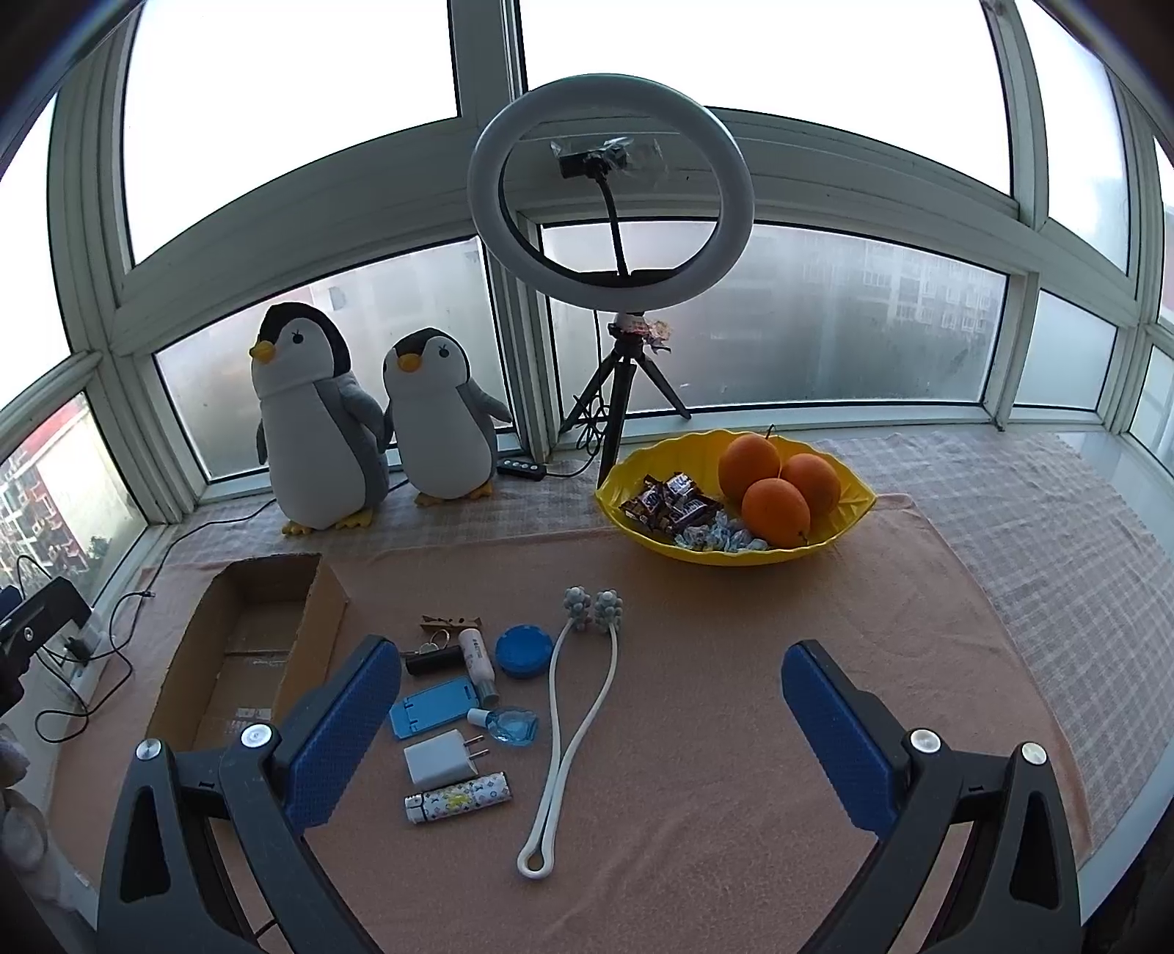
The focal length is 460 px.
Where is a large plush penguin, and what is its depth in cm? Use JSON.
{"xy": [320, 432], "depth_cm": 48.0}
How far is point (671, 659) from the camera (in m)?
0.363
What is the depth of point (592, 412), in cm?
58.1
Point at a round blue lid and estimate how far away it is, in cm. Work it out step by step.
Pixel: (523, 650)
Edge pixels: (494, 651), (552, 651)
Apparent size = 552 - 494 = 58 px
Physical size ~ 4.9 cm
Distance from the camera = focal length * physical size / apparent size = 460 * 4.9 / 58 = 38.9 cm
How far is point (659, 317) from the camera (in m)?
0.565
